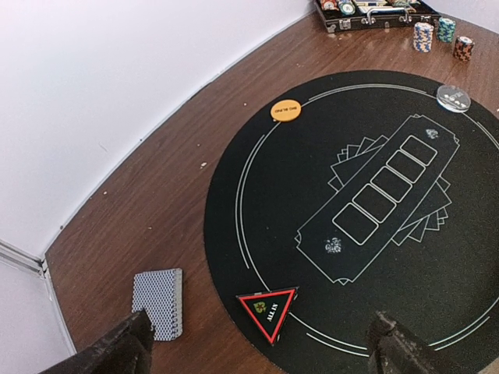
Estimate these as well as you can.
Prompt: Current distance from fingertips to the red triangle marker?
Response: 17.5 cm.

